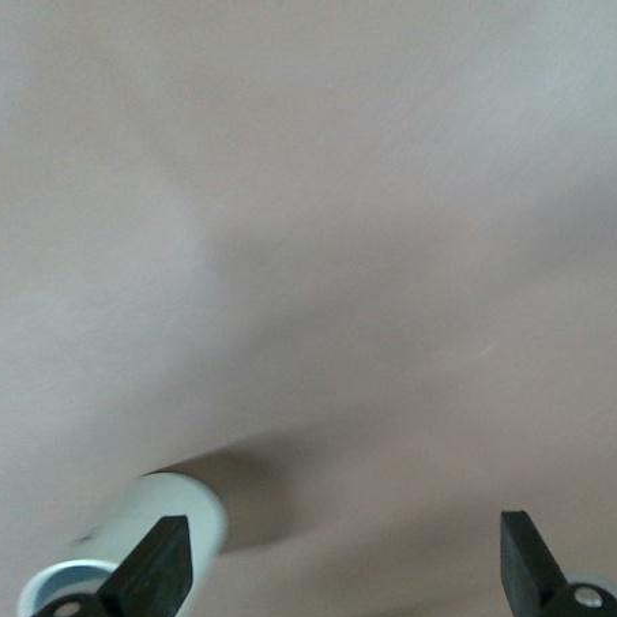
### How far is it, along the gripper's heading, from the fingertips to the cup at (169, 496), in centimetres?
16.9 centimetres

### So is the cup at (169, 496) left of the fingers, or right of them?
Left

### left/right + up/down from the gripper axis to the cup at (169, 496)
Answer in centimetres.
Left by 12.6 centimetres, then down by 6.8 centimetres

